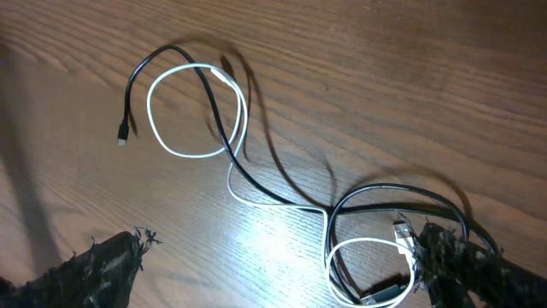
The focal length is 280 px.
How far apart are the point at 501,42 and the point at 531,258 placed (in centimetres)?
17.0

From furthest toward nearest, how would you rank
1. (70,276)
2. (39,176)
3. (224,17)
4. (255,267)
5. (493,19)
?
(39,176) > (255,267) > (224,17) > (493,19) > (70,276)

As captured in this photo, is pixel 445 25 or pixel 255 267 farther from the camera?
pixel 255 267

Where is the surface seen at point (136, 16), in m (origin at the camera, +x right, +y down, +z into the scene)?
(-0.153, -0.154, 0.313)

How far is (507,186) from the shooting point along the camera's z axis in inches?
8.51

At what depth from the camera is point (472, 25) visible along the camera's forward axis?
0.690 ft

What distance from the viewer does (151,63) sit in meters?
0.31

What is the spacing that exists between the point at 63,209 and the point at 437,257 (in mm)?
473

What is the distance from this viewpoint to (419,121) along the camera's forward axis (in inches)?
9.10

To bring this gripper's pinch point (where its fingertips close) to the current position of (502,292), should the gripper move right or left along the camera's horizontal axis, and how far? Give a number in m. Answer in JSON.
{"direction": "right", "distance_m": 0.052}

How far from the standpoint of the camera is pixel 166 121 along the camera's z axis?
1.041 ft

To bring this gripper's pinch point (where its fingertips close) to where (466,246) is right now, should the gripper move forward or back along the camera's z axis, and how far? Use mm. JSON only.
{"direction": "back", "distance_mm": 20}

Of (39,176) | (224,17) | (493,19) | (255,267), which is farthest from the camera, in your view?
(39,176)

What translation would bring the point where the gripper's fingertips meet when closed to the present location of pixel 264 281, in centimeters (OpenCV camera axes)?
(-0.7, 10.6, 20.6)

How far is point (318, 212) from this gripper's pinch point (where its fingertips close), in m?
0.18

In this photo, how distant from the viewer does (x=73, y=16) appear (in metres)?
0.34

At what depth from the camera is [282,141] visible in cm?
27.4

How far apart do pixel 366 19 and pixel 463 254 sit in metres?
0.22

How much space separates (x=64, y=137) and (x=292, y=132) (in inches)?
12.76

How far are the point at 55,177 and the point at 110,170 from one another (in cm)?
11.1

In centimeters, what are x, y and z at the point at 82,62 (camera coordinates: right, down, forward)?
(-23.9, -11.4, 34.9)

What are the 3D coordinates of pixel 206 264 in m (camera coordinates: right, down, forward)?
(-0.076, 0.132, 0.325)

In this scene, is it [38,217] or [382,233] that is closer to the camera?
[382,233]

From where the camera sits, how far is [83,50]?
34.6 cm

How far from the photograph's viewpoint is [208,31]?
0.935 feet

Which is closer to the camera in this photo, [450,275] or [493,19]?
[450,275]

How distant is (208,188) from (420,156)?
0.21 m
